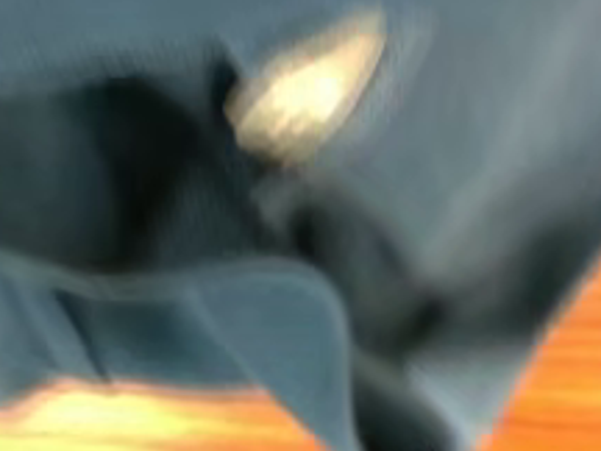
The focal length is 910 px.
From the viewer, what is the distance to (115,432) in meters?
0.284

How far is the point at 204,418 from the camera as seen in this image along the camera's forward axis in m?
0.275

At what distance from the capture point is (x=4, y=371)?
27.5 cm

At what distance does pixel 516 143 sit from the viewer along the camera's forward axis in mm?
195

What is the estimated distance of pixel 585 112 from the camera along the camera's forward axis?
0.627 ft

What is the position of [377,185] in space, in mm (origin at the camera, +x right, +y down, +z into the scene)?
(17, -9, 205)

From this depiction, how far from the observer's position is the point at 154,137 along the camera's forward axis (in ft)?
0.683

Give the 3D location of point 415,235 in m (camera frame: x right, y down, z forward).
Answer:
(0.027, 0.002, 0.210)

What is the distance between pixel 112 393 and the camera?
0.903 ft

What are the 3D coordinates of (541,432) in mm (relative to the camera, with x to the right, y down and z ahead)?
(67, 57, 257)

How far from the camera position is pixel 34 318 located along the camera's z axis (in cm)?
25.8

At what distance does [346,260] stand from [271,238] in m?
0.019

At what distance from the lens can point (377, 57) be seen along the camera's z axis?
0.188 m
